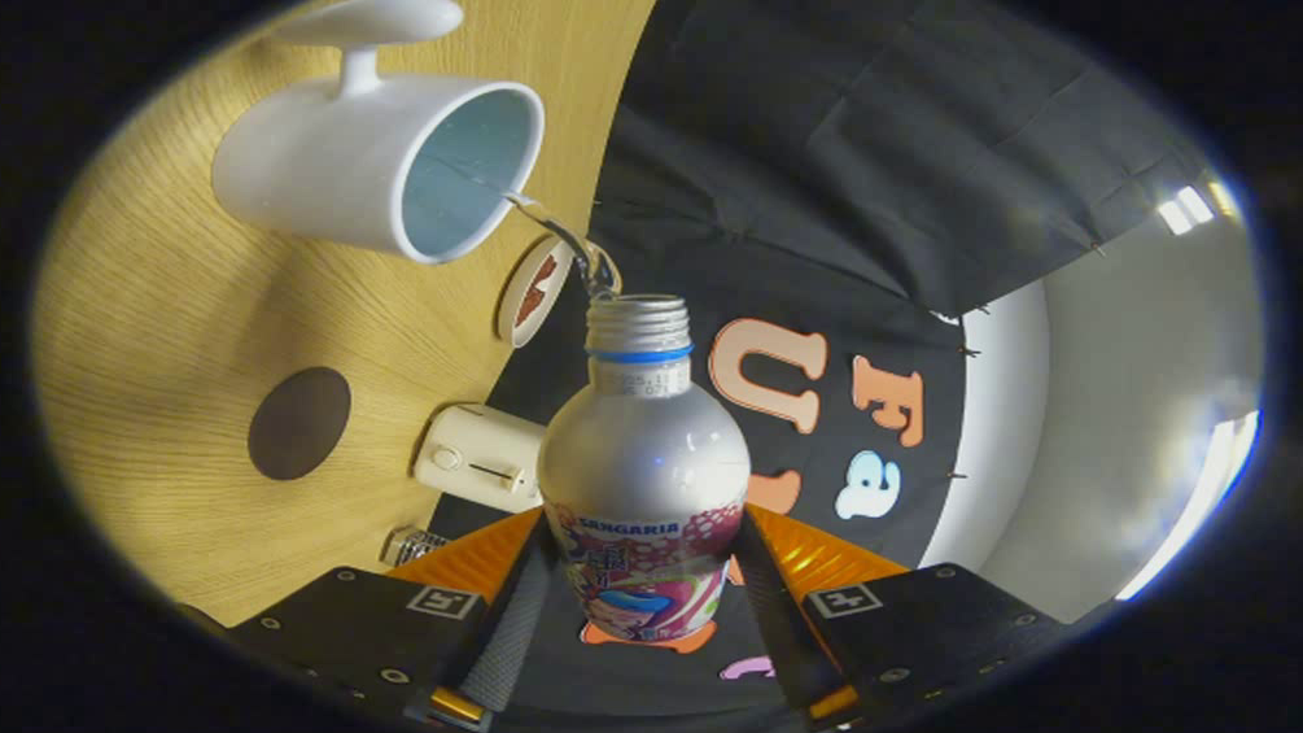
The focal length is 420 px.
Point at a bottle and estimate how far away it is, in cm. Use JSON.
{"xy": [643, 457], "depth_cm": 10.3}
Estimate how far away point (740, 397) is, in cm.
94.4
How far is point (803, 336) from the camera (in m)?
0.98
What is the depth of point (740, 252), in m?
1.00
